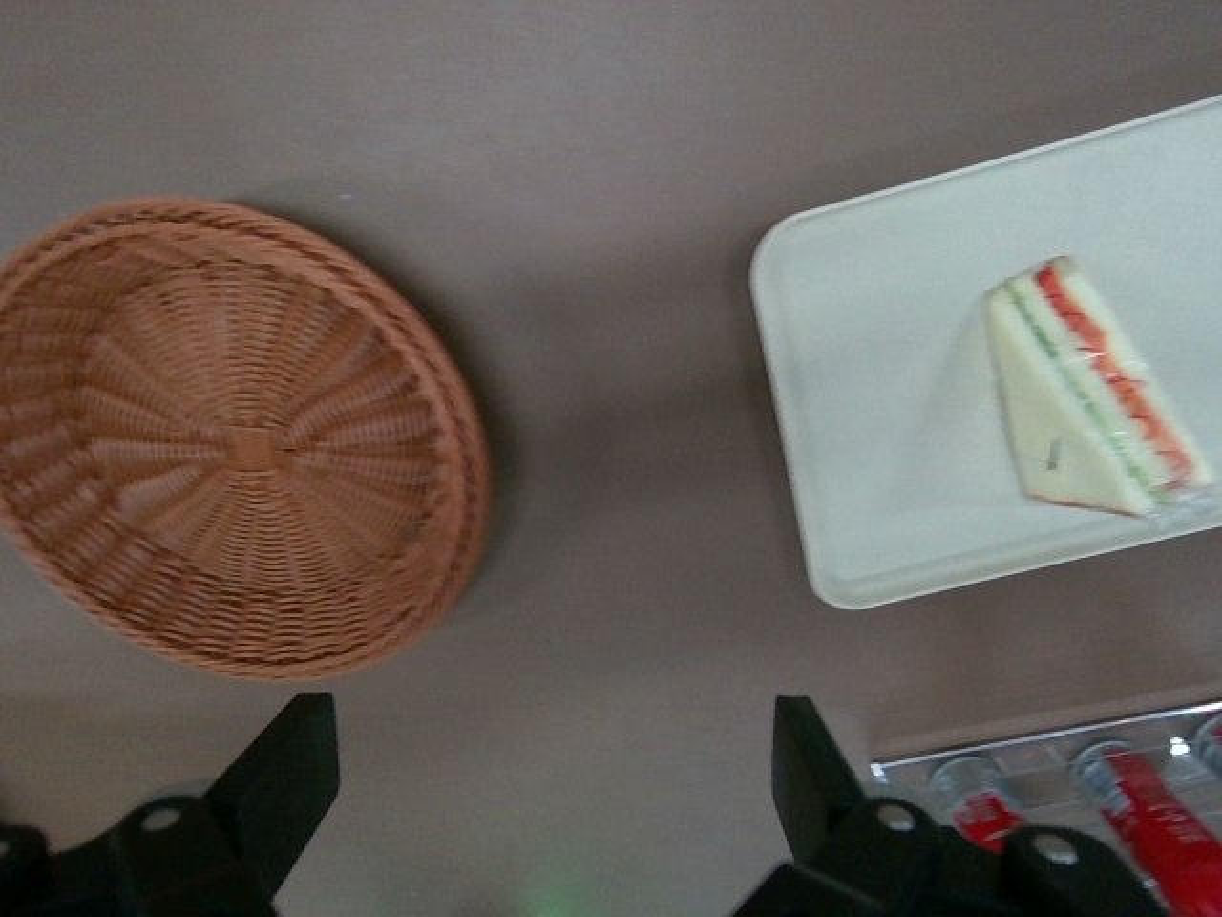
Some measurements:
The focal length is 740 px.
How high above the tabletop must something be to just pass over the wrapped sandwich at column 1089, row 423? Its top is 10.5 cm up.
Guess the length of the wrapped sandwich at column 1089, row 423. I'd put the wrapped sandwich at column 1089, row 423 at 14.6 cm.
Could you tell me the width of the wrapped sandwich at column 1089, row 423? Around 9.3 cm, I'd say.
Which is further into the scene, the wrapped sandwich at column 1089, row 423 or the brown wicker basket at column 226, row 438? That's the brown wicker basket.
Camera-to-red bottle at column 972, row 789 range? That's 54.0 cm.
